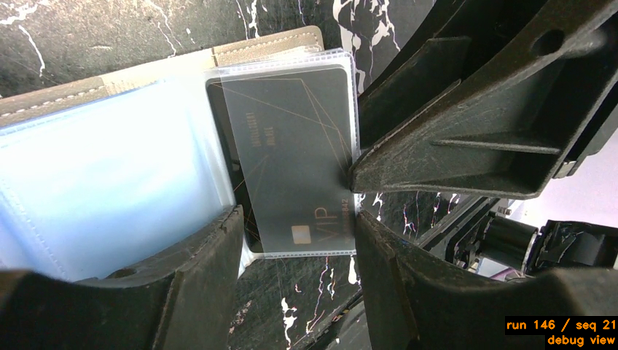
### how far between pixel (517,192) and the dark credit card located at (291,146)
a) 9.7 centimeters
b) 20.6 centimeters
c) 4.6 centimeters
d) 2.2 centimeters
a

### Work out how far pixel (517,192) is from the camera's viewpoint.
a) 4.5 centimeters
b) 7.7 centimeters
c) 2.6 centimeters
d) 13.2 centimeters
d

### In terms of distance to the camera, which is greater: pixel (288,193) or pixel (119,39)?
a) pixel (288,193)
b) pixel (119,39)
a

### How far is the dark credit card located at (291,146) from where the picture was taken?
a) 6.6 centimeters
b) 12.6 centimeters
b

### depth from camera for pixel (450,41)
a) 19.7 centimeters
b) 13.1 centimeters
b

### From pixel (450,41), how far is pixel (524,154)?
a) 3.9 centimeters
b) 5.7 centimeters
b

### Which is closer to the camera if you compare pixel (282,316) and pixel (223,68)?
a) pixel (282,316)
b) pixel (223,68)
b

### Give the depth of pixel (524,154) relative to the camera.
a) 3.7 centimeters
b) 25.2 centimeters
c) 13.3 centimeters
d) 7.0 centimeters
c

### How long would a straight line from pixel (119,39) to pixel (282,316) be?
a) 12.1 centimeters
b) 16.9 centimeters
b

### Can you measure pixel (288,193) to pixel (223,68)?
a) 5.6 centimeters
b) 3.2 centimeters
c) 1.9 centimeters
a

